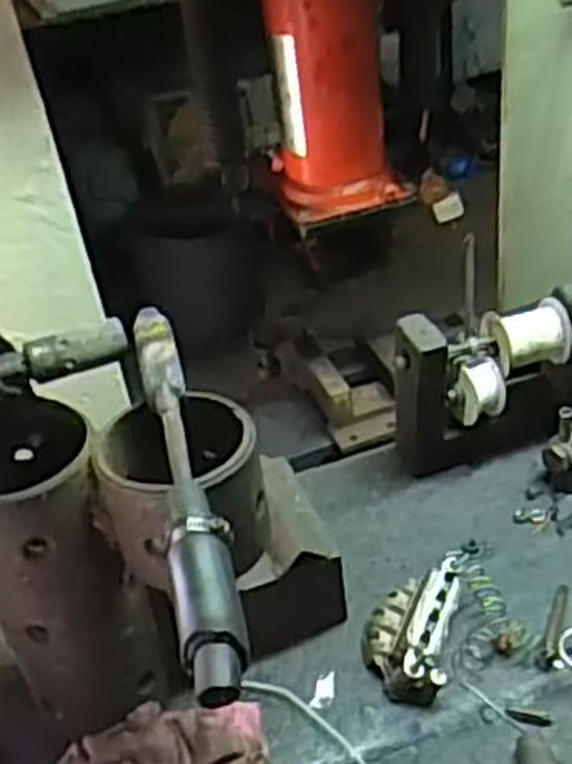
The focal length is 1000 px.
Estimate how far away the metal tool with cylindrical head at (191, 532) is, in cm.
50.8
